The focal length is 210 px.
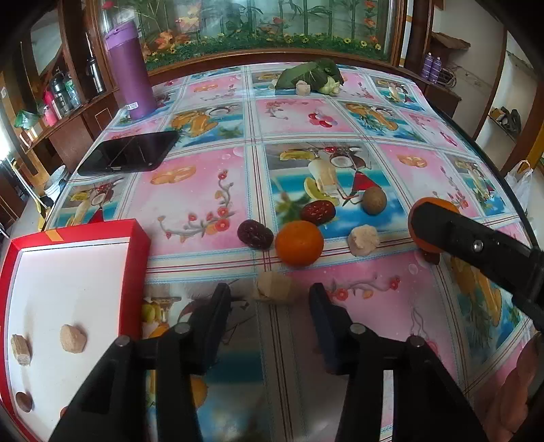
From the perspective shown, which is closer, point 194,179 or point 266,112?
point 194,179

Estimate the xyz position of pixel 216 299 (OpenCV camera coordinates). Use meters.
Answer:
(-0.026, 0.033, 0.099)

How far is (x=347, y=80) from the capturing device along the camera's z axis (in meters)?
0.352

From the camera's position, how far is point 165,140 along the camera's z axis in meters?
0.226

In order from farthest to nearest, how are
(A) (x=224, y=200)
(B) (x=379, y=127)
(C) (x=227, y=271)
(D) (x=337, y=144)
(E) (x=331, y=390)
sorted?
(B) (x=379, y=127) → (D) (x=337, y=144) → (A) (x=224, y=200) → (C) (x=227, y=271) → (E) (x=331, y=390)

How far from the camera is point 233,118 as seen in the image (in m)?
0.262

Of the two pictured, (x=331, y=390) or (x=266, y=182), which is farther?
(x=266, y=182)

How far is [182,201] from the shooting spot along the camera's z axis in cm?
17.8

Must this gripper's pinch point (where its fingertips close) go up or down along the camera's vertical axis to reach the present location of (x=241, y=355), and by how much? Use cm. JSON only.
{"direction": "down", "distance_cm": 3.8}

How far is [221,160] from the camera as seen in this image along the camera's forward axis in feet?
0.673

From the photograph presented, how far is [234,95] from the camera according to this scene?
320 mm

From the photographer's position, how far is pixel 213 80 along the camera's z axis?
1.178 ft

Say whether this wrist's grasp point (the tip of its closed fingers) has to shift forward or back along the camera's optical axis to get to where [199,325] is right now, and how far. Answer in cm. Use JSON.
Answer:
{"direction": "back", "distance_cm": 5.0}

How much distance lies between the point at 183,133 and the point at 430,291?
332mm

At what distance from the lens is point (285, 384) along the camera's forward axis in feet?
0.327

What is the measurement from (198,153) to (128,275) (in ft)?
0.521

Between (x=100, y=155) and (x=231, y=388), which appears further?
(x=100, y=155)

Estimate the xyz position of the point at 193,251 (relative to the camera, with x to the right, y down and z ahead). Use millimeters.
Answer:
(-57, 13, 150)

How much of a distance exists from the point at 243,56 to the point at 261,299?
1185 millimetres

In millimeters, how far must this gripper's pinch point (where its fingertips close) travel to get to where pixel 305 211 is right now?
61

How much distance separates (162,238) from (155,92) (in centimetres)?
44.7

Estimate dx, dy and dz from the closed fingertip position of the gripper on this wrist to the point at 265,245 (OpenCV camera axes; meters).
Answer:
(-0.002, -0.027, 0.013)

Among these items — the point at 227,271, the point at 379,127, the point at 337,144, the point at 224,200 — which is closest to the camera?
the point at 227,271

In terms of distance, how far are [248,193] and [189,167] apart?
0.079 metres

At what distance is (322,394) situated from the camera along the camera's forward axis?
0.309 feet

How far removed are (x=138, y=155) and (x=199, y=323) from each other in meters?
0.230

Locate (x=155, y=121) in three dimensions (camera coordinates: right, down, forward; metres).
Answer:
(-0.197, -0.196, 0.285)
